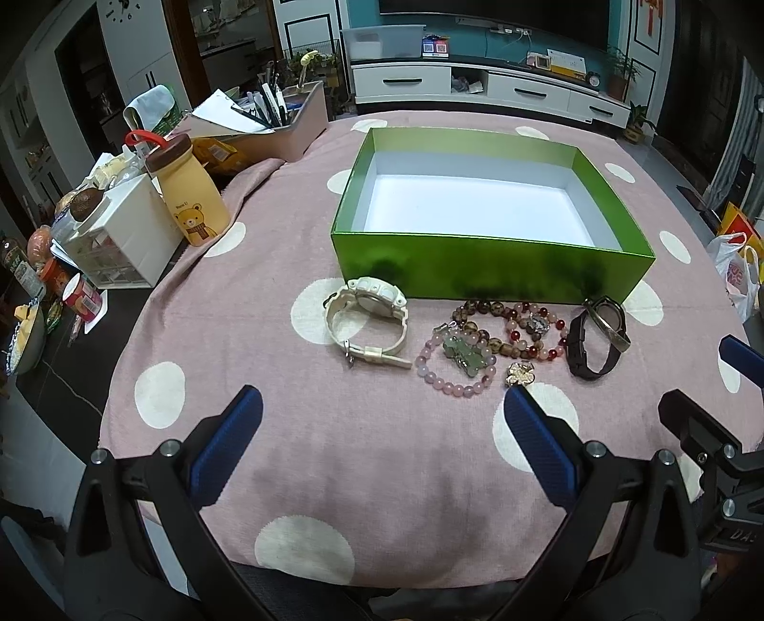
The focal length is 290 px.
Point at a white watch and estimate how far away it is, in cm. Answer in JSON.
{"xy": [375, 296], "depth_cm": 21.3}
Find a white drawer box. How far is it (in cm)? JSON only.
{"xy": [401, 80], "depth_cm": 140.4}
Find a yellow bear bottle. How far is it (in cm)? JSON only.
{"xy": [192, 197], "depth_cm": 27.8}
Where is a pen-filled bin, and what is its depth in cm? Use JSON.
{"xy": [287, 143], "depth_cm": 40.0}
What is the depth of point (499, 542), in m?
0.134
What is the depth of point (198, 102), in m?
1.689
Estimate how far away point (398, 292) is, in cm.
21.8
